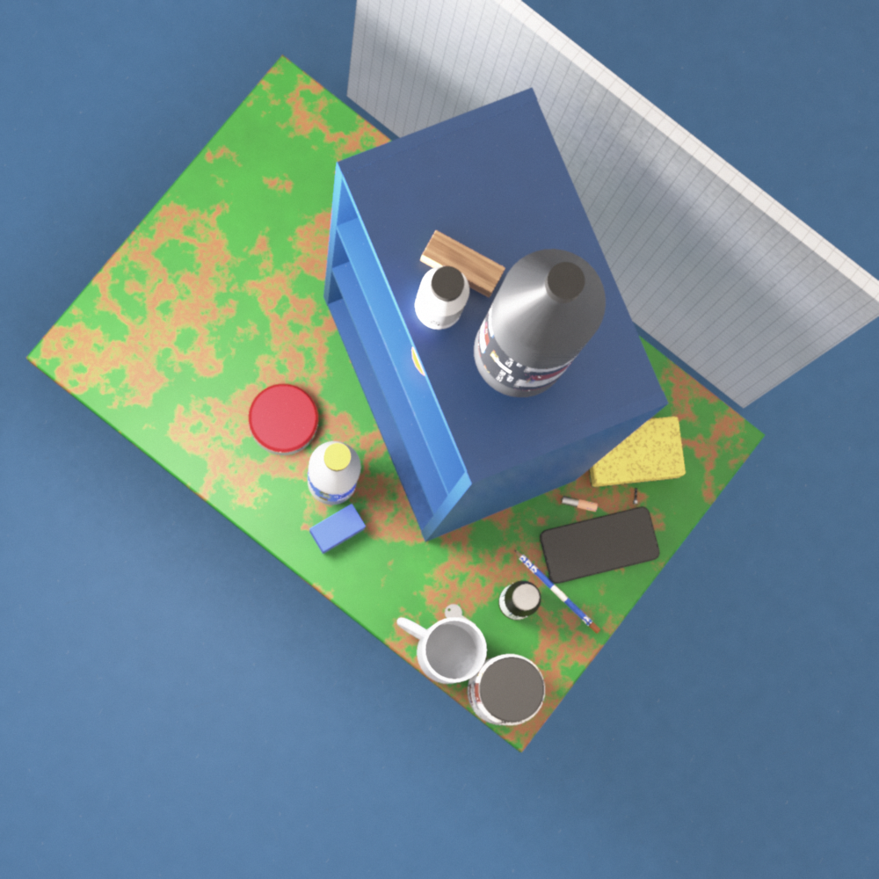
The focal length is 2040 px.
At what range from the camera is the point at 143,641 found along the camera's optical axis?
10.127ft

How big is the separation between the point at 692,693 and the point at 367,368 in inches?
35.99

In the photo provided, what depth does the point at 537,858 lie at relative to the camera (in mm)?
3087

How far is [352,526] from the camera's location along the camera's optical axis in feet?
8.086

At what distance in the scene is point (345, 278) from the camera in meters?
2.330

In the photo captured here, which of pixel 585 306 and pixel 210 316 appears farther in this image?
pixel 210 316

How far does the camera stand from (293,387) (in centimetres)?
249.1

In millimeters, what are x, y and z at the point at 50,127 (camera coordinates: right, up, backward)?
(-606, 487, -3184)

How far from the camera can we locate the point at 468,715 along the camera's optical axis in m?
3.109

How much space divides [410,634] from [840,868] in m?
1.008

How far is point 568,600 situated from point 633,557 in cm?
9.7

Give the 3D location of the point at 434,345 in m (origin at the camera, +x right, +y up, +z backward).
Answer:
(-0.005, 0.089, -1.917)

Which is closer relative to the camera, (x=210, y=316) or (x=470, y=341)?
(x=470, y=341)

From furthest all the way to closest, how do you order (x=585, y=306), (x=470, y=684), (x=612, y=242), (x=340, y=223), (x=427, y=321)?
1. (x=612, y=242)
2. (x=470, y=684)
3. (x=340, y=223)
4. (x=427, y=321)
5. (x=585, y=306)

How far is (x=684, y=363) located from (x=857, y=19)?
640 mm

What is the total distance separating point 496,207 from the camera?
76.36 inches

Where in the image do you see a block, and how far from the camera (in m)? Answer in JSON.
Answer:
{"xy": [337, 528], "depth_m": 2.463}

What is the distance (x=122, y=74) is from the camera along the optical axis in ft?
10.514
